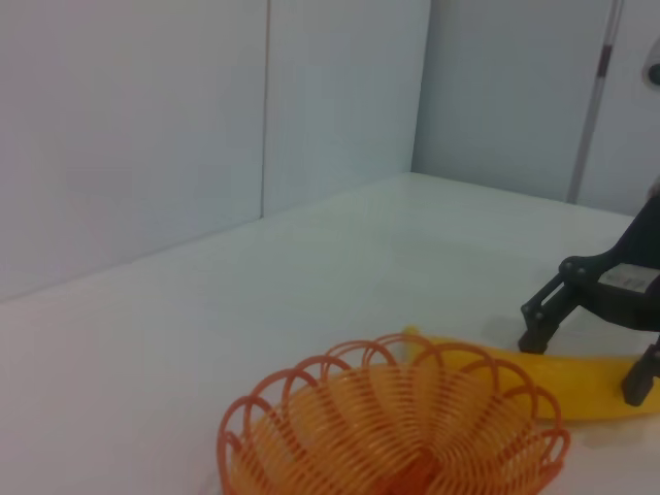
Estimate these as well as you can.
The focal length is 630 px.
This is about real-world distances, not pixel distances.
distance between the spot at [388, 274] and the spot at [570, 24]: 21 in
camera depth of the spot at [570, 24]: 35 in
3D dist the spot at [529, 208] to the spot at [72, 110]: 24 in
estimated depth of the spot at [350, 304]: 21 in
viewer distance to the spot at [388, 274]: 24 in
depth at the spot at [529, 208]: 34 in
